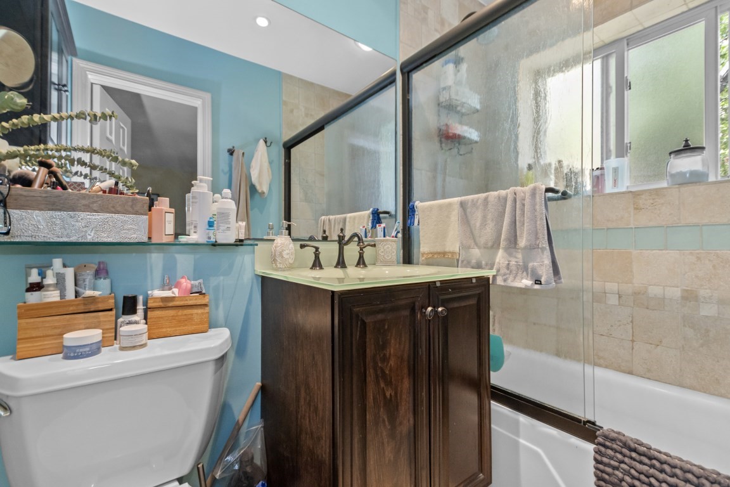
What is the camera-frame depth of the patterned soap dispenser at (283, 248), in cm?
113.6
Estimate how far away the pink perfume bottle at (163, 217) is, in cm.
88.9
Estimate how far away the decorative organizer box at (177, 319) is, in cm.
85.3
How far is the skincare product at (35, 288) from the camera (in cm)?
78.7
